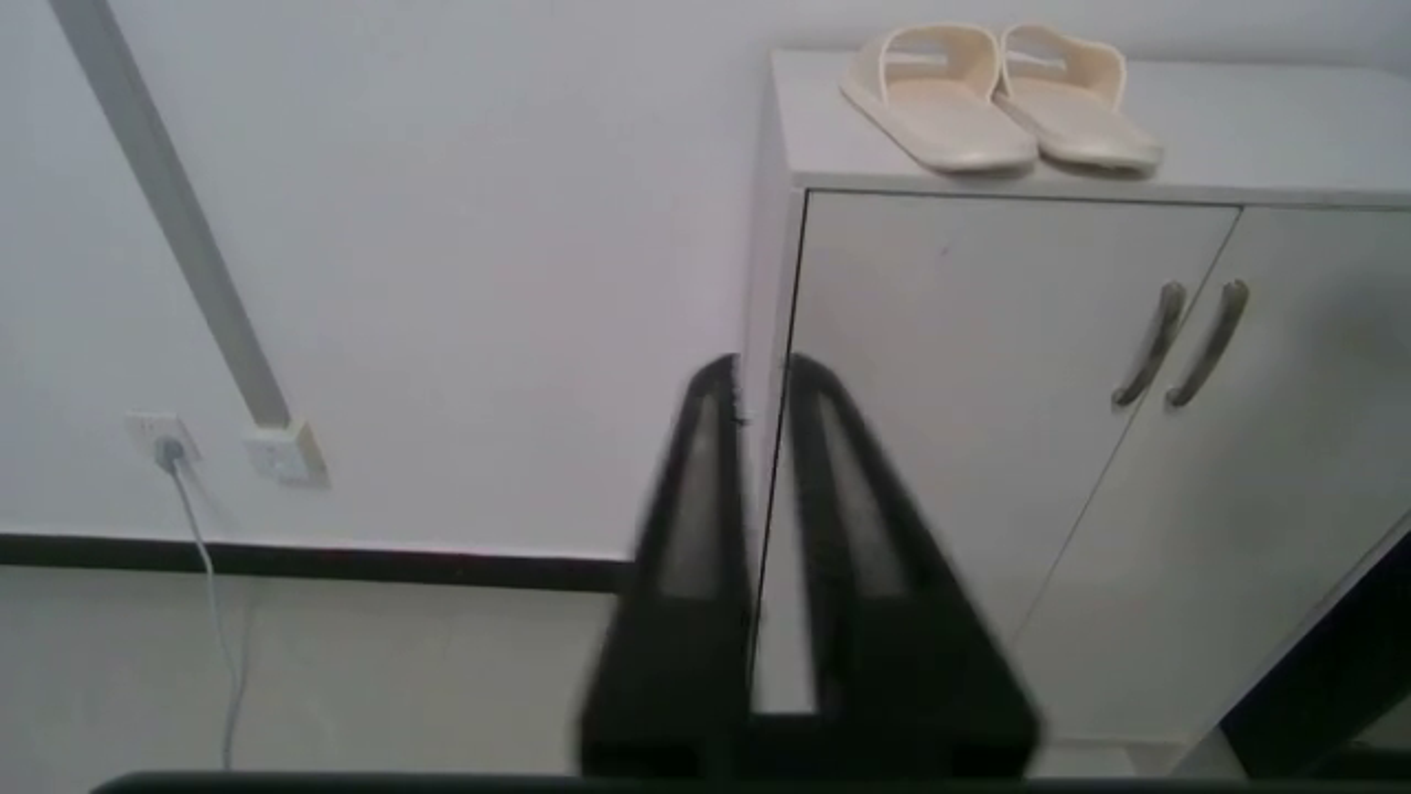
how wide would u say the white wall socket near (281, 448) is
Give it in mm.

73 millimetres

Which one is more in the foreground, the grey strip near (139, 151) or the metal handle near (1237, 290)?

the metal handle

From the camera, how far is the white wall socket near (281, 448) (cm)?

76 centimetres

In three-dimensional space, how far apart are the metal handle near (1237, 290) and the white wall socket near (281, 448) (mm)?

841 millimetres

